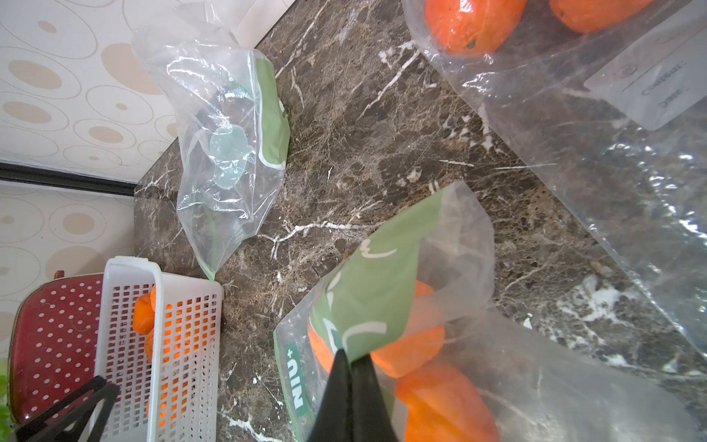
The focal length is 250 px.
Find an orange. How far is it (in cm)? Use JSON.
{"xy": [472, 26], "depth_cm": 17.5}
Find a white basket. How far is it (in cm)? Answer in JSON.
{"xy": [178, 382], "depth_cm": 33.2}
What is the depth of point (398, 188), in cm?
25.2
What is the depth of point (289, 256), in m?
0.335
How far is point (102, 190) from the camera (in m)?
0.703
